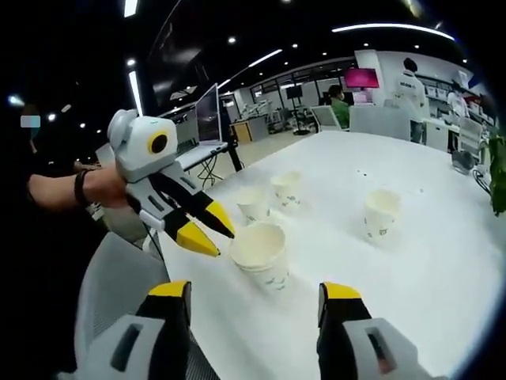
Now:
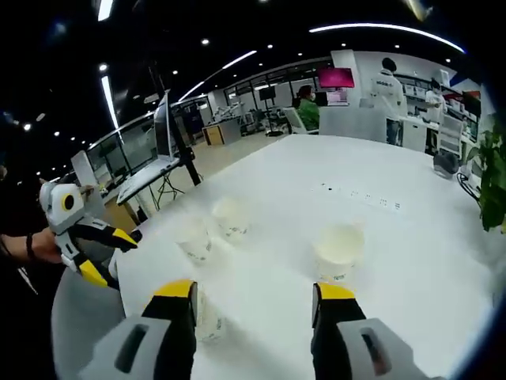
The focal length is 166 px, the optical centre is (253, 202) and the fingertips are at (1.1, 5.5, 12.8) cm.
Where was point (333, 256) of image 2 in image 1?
[379, 206]
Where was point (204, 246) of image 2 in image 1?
[264, 210]
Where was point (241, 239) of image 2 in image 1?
[294, 209]
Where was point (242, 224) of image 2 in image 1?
[297, 195]
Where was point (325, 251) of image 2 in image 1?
[372, 202]
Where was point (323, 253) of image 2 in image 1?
[371, 204]
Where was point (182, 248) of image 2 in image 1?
[242, 210]
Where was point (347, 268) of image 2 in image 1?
[389, 222]
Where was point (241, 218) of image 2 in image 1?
[297, 189]
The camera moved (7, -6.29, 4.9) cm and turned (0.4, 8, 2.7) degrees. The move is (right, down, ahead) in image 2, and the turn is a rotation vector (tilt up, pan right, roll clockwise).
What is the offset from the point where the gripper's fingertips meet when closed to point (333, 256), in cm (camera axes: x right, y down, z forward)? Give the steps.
Same point in image 1: (379, 206)
Lens distortion: too large to triangulate
Depth by eye: about 18.4 cm
Right of the camera: about 10.0 cm
Down from the camera: about 6.7 cm
From the fingertips = (right, down, depth) - fingertips = (10.0, 6.7, 18.4) - (1.1, 5.5, 12.8) = (8.9, 1.2, 5.6) cm
Between the fingers? no
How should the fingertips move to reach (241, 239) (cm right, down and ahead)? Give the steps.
Same point in image 1: (294, 209)
Lens distortion: small
Without the rotation = (294, 209) rotated by (-0.4, -8, -2.7) degrees = (270, 209)
Parallax in y = 209 - 239 = -30 px
Pixels from centre = 209 - 202 = 7 px
Depth = (focal length * move down - pixels from centre * move ahead) / parallax = (166 * (-6.29) - 7 * 4.9) / (-30) = (-1044.14 - 34.3) / (-30) = -1078.44 / (-30) = 35.9 cm
Right of the camera = (x - centre x) * depth / focal length = (241 - 253) * 35.9 / 166 = -2.6 cm
Down from the camera = (y - centre y) * depth / focal length = (239 - 202) * 35.9 / 166 = 8.0 cm
From the fingertips = (right, down, depth) - fingertips = (-2.6, 8.0, 35.9) - (1.1, 5.5, 12.8) = (-3.7, 2.5, 23.1) cm
Between the fingers? no
